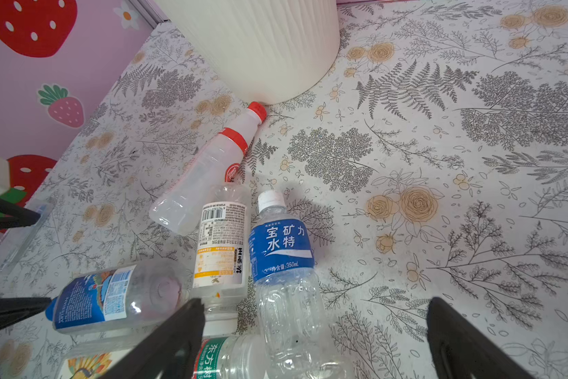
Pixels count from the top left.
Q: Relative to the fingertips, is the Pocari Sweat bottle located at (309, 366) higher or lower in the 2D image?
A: lower
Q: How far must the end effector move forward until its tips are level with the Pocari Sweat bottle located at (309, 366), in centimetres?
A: 3.6
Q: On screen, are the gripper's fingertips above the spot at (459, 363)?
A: yes
